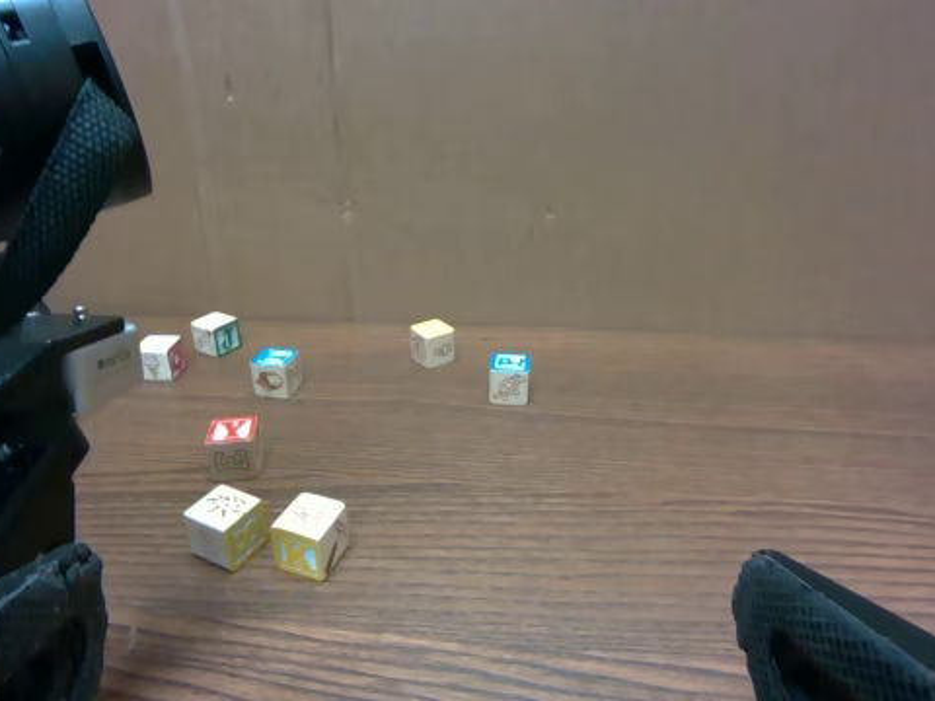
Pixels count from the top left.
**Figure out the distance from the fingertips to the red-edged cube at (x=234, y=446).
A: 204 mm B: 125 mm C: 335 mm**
C

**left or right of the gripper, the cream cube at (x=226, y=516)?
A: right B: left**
B

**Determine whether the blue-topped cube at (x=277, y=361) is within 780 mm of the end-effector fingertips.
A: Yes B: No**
A

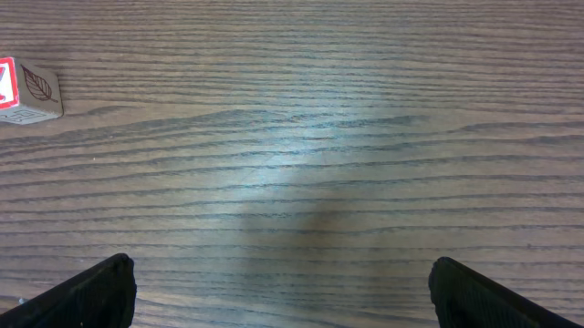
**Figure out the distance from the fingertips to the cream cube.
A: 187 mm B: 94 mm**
A

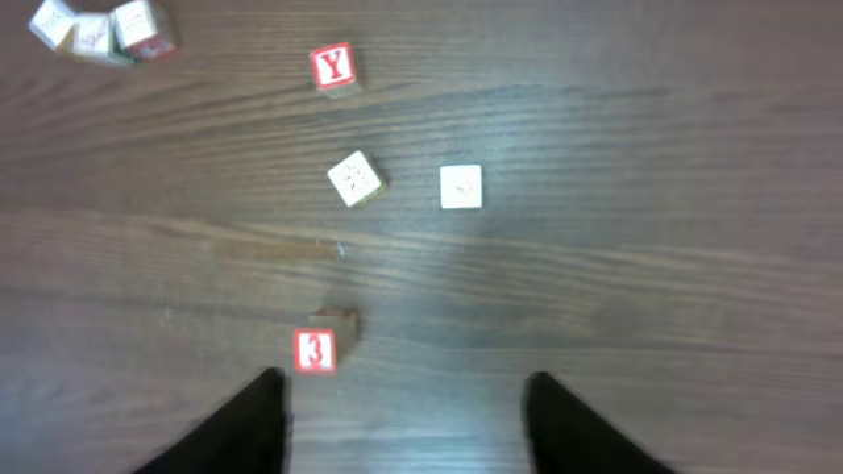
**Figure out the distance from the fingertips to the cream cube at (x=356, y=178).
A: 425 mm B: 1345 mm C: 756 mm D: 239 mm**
D

